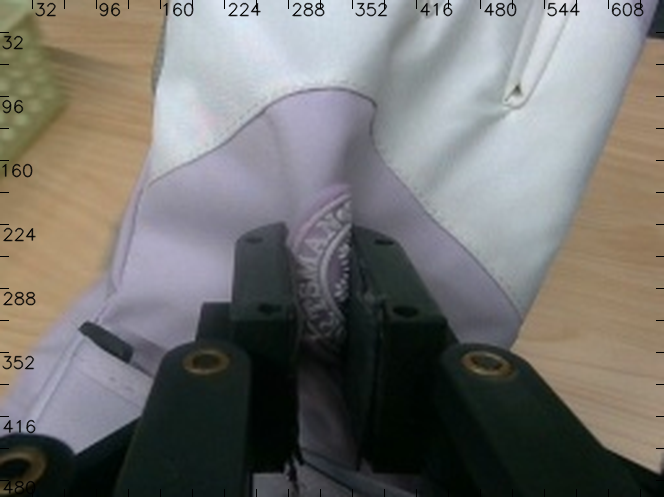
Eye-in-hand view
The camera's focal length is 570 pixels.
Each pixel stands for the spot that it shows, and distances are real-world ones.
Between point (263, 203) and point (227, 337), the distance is 1.2 inches.
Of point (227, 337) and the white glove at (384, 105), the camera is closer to point (227, 337).
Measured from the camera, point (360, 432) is 3.3 inches away.
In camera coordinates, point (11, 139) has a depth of 14.2 inches.
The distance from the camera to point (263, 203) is 4.0 inches.
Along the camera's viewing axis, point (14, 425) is 9.3 inches out.
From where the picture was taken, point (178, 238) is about 4.3 inches away.
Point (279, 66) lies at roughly 3.9 inches from the camera.
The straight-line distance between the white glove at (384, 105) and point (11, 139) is 13.6 inches.
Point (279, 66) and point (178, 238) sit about 1.5 inches from each other.
